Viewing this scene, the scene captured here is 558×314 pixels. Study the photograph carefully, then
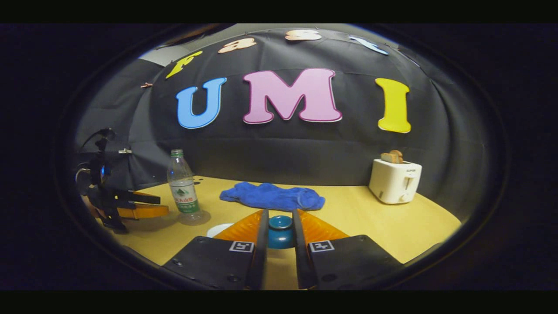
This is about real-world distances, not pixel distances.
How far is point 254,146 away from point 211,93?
404 millimetres

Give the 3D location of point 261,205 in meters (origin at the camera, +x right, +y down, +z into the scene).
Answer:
(-0.062, 0.167, 0.430)

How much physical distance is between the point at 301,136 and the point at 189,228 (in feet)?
1.816

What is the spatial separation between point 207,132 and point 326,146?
1.948 ft

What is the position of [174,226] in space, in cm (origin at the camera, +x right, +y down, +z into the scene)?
(-29.3, 20.6, 25.8)

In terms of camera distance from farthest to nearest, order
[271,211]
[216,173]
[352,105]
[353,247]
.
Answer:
[216,173] → [352,105] → [271,211] → [353,247]

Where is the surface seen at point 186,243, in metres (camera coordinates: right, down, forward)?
(-0.212, 0.213, 0.204)

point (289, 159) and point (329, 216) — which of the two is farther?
point (289, 159)

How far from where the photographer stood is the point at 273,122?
0.580m

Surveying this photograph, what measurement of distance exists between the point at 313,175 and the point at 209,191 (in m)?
0.481

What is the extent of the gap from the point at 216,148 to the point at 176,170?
0.428 meters

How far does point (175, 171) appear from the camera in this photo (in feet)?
0.839

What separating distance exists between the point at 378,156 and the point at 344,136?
19.7 cm

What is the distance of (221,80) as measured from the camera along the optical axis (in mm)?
568

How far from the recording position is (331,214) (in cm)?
36.9

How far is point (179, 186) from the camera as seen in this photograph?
0.851 ft

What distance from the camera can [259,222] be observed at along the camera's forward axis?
0.374 feet

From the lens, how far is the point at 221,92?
1.938 feet

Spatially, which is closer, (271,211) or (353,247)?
(353,247)

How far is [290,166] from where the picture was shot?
62.2 cm

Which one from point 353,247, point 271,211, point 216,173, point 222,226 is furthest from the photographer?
point 216,173

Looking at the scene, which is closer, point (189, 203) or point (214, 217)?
point (189, 203)

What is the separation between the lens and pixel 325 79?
50.0cm
